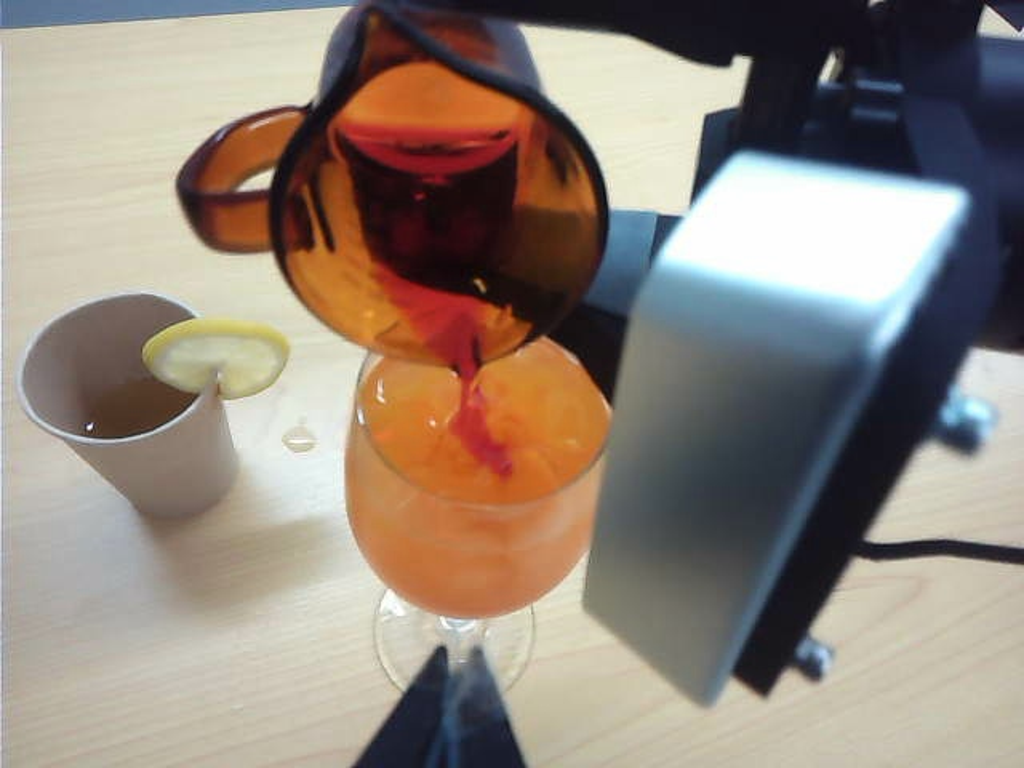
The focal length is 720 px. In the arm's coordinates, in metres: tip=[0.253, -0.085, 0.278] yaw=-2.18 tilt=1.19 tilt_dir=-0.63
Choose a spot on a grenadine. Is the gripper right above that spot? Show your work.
Grenadine: at (472, 408)
Going straight down, the gripper lands: below the picture
Offset right in the picture ≈ -0.003 m
Offset up in the picture ≈ 0.083 m
Picture right, in the arm's axes = (cos(yaw), sin(yaw)) = (cos(-2.18), sin(-2.18)) = (-0.572, -0.820)
Picture up, in the arm's axes = (-sin(yaw), cos(yaw)) = (0.820, -0.572)
Move = offset right × picture right + offset up × picture up = -0.003 × (-0.572, -0.820) + 0.083 × (0.820, -0.572) = (0.070, -0.045) m
Goal = tip + move = (0.253, -0.085) + (0.070, -0.045) = (0.323, -0.130) m
Length of the move = √(0.070² + (-0.045)²) = 0.083 m
Lined up (within 0.02 m)? 0.083 ≥ 0.02, so no
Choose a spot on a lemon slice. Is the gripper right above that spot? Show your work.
Lemon slice: at (216, 354)
Going straight down, the gripper lands: below the picture
Offset right in the picture ≈ -0.109 m
Offset up in the picture ≈ 0.160 m
Picture right, in the arm's axes = (cos(yaw), sin(yaw)) = (cos(-2.18), sin(-2.18)) = (-0.572, -0.820)
Picture up, in the arm's axes = (-sin(yaw), cos(yaw)) = (0.820, -0.572)
Move = offset right × picture right + offset up × picture up = -0.109 × (-0.572, -0.820) + 0.160 × (0.820, -0.572) = (0.194, -0.002) m
Goal = tip + move = (0.253, -0.085) + (0.194, -0.002) = (0.447, -0.087) m
Length of the move = √(0.194² + (-0.002)²) = 0.194 m
Lined up (within 0.02 m)? 0.194 ≥ 0.02, so no
